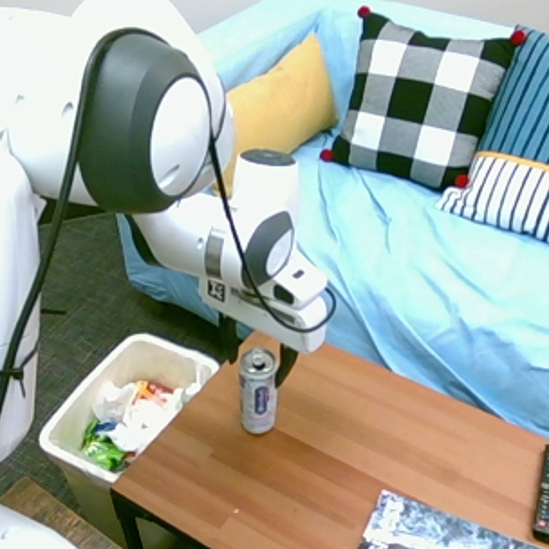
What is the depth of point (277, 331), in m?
0.976
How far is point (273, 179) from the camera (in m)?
0.824
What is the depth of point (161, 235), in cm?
81.6
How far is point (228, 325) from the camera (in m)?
1.050
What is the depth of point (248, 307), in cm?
99.0
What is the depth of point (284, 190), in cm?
83.7
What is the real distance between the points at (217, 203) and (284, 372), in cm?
30.0
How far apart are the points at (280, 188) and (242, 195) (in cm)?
4.9
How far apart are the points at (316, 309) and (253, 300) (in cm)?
9.7
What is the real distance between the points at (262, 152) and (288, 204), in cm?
6.8
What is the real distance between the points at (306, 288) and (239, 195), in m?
0.157
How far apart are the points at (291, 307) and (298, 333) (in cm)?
4.4
